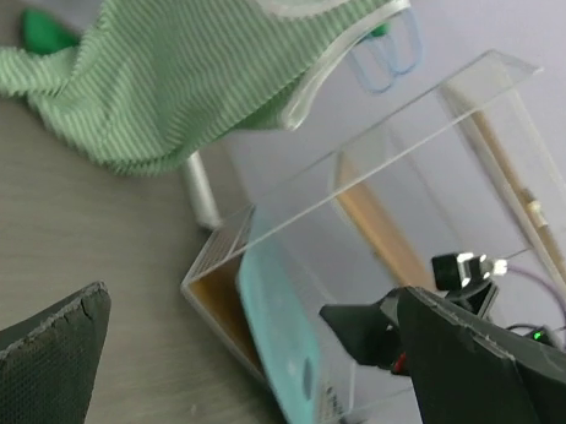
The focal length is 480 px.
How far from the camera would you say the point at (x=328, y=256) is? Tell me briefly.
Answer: It's about 98.6 cm away.
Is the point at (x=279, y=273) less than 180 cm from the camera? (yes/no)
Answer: Yes
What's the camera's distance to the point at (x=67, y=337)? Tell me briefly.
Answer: It's about 11.3 cm away.
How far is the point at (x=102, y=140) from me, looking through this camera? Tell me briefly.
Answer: I'd say 61.2 cm.
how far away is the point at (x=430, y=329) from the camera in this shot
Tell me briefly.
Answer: Its depth is about 12.5 cm.
